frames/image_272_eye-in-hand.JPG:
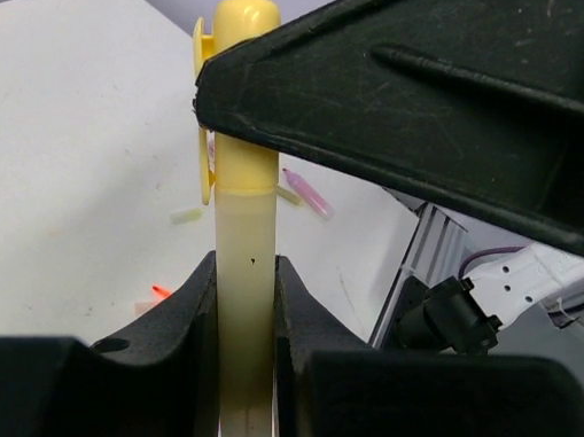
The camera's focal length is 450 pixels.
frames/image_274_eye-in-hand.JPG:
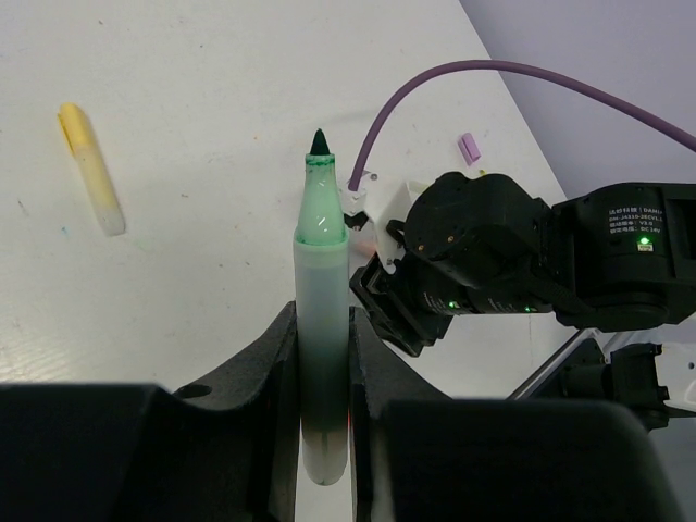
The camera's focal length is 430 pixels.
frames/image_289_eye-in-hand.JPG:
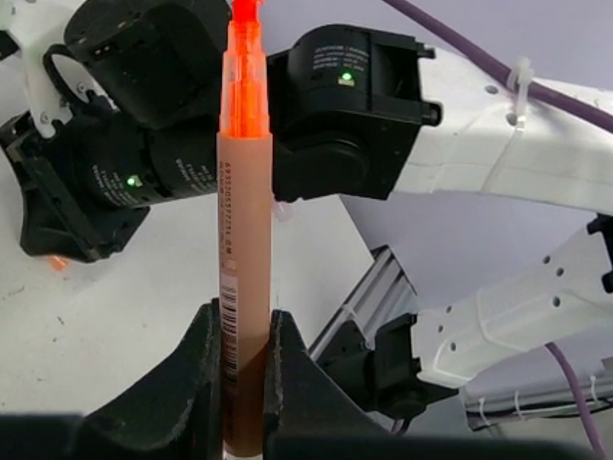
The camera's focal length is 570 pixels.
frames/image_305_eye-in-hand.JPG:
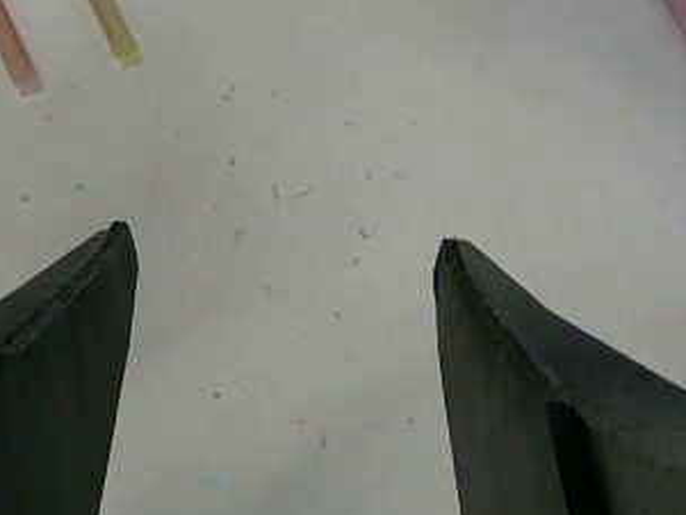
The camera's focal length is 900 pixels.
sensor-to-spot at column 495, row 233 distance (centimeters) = 51.1
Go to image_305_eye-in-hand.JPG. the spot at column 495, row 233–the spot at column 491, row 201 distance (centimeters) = 1.9
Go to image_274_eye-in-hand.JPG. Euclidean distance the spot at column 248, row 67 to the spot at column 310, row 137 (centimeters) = 10.5
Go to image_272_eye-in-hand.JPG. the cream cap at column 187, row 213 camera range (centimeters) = 56.7
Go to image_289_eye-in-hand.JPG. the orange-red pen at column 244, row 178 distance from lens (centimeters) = 10.9
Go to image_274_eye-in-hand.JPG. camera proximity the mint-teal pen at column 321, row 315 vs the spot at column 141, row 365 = mint-teal pen at column 321, row 315
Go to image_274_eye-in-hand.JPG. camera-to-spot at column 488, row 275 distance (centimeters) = 26.3
